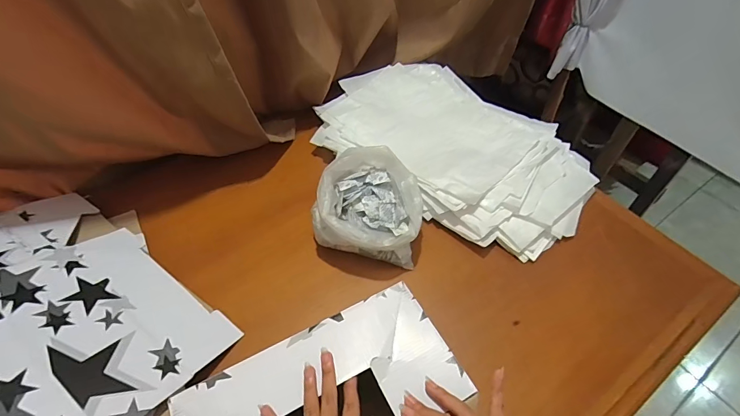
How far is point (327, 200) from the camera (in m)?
0.551
